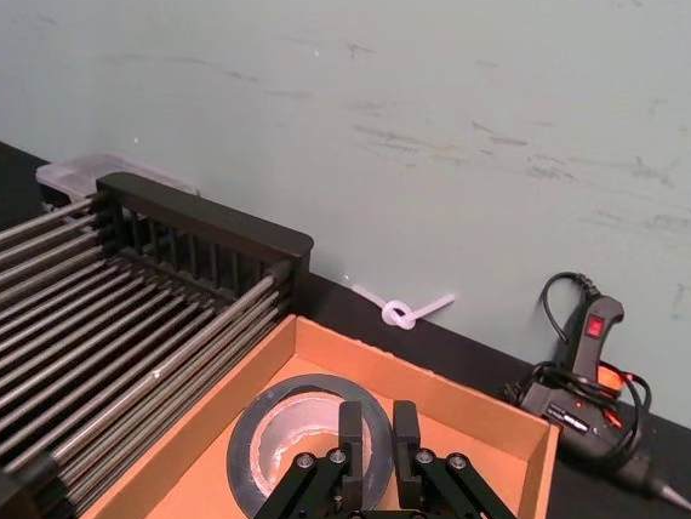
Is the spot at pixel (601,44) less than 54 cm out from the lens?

yes

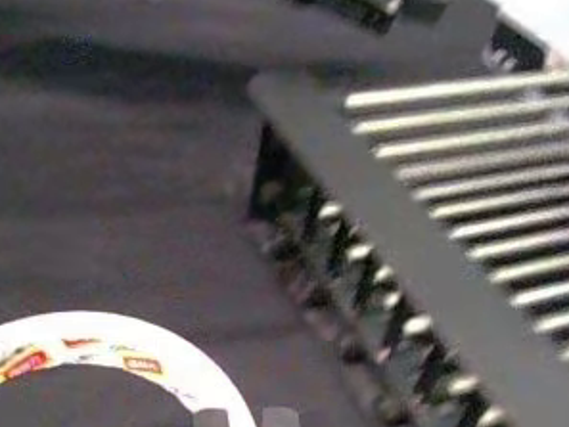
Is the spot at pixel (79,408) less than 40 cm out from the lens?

yes

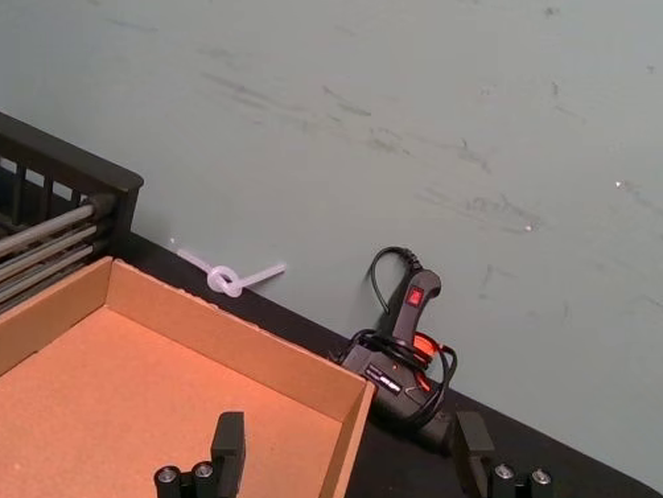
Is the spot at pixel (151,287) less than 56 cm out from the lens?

yes

